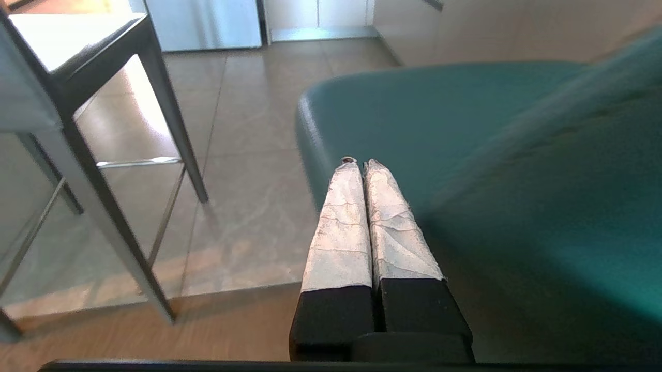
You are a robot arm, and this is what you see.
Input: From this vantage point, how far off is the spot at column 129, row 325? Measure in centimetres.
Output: Roughly 80.3 centimetres.
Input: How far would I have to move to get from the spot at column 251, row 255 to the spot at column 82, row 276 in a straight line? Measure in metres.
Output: About 0.457 metres, straight-line.
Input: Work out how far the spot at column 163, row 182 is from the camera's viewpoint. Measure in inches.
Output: That's 47.2 inches.
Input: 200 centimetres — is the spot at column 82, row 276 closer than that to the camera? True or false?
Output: True
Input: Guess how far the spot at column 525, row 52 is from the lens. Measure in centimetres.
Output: 90.5 centimetres.
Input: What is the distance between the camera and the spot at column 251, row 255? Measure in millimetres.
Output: 969 millimetres, roughly.
